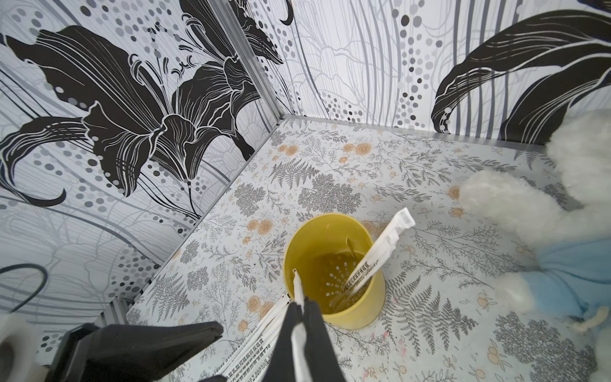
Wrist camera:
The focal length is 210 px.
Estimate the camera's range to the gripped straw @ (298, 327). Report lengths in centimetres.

7.6

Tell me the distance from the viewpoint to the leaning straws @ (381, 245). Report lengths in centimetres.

20.1

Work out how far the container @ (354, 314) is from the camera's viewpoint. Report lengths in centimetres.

23.4

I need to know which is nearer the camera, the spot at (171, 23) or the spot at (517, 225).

spot at (517, 225)

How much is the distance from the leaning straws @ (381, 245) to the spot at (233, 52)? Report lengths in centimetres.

69.0

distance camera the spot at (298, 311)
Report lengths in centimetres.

8.6

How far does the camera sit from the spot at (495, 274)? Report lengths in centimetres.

30.6

